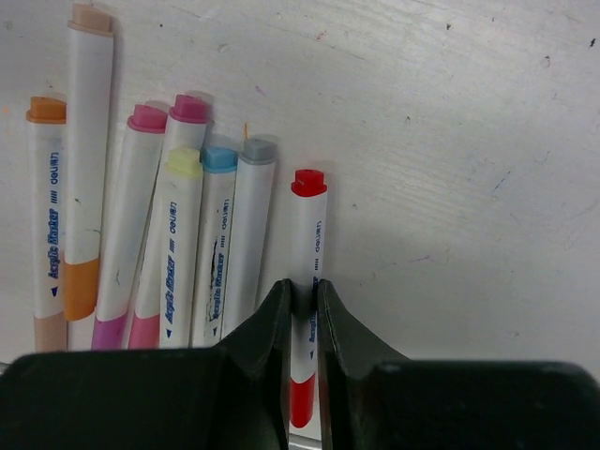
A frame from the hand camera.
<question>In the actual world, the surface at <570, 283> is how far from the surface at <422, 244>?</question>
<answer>Best guess: 2.6 inches.</answer>
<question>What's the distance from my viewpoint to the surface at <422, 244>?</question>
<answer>Depth: 5.8 inches.</answer>
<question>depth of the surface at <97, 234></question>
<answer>Roughly 5.6 inches from the viewpoint.</answer>
